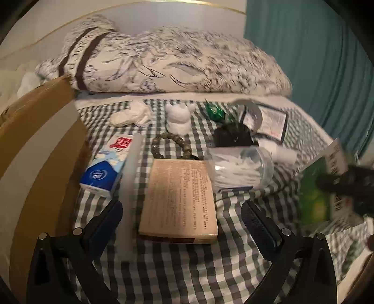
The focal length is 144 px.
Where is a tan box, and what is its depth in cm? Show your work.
Location: (179, 198)
Opposite edges: (145, 194), (214, 204)
Apparent size = √((214 - 145)² + (204 - 194)²) = 70 px
Real size ≈ 7.3 cm
Distance from the camera = focal length · real size / apparent size = 144 · 7.3 / 70 = 15.0 cm
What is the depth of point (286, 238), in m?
0.05
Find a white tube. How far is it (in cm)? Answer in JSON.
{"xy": [130, 186], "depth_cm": 18.7}
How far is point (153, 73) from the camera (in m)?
0.38
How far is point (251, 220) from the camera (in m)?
0.08
